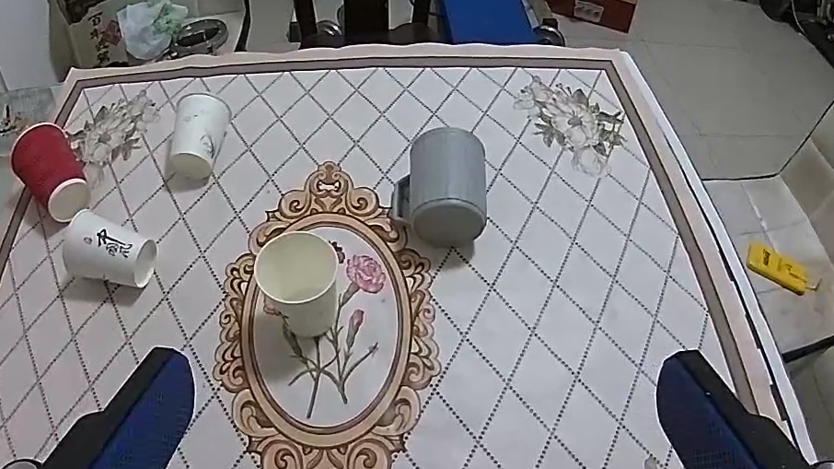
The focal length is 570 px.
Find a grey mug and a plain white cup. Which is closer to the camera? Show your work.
Grey mug: pixel (440, 195), depth: about 55.2 cm
Plain white cup: pixel (292, 266), depth: about 48.7 cm
Compare the depths: 48.7 < 55.2
Answer: plain white cup
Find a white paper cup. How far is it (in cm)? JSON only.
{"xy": [103, 250], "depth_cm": 50.9}
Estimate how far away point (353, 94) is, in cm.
76.0
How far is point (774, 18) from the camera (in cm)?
251.0
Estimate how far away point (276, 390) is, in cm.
48.6
